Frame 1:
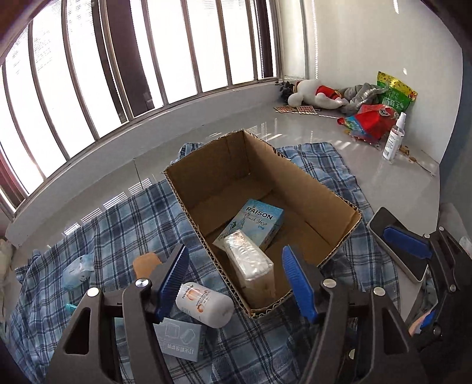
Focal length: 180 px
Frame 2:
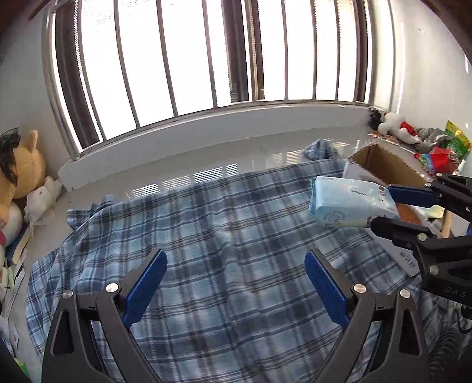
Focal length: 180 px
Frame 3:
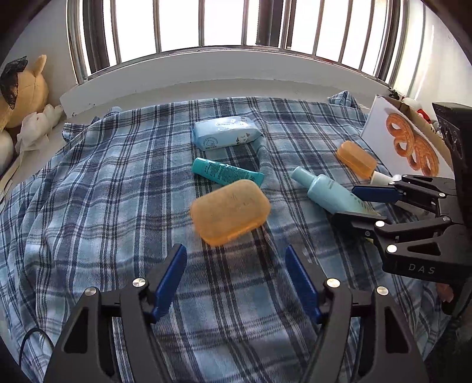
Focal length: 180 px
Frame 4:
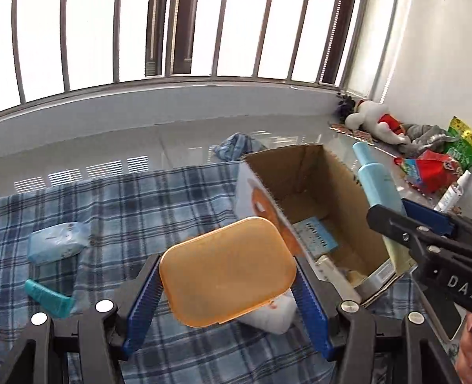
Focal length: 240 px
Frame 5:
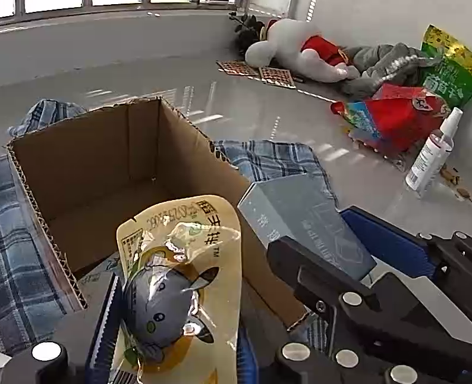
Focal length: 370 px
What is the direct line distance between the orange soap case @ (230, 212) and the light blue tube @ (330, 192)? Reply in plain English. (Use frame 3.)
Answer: In the real scene, the orange soap case @ (230, 212) and the light blue tube @ (330, 192) are separated by 3.7 inches, point to point.
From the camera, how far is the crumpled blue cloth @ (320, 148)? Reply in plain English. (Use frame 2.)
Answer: The depth of the crumpled blue cloth @ (320, 148) is 15.2 inches.
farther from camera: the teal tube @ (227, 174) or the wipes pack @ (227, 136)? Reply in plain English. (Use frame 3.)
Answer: Between the teal tube @ (227, 174) and the wipes pack @ (227, 136), the more distant from the lens is the wipes pack.
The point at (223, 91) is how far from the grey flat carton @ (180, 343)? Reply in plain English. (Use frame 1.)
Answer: The Euclidean distance from the grey flat carton @ (180, 343) to the point at (223, 91) measures 25.6 inches.
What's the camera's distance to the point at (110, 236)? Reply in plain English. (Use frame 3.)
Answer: The distance between the camera and the point at (110, 236) comes out to 5.4 inches.
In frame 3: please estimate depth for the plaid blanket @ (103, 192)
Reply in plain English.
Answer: Along the camera's viewing axis, the plaid blanket @ (103, 192) is 6.4 inches out.
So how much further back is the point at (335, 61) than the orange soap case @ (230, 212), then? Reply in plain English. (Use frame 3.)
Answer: The distance from the camera to the point at (335, 61) exceeds that to the orange soap case @ (230, 212) by 11.5 inches.
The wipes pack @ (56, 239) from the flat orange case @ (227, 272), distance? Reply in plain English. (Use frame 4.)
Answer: The actual distance between the wipes pack @ (56, 239) and the flat orange case @ (227, 272) is close to 9.9 inches.
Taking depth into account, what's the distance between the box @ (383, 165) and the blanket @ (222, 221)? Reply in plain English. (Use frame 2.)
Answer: The distance from the box @ (383, 165) to the blanket @ (222, 221) is 13.5 inches.
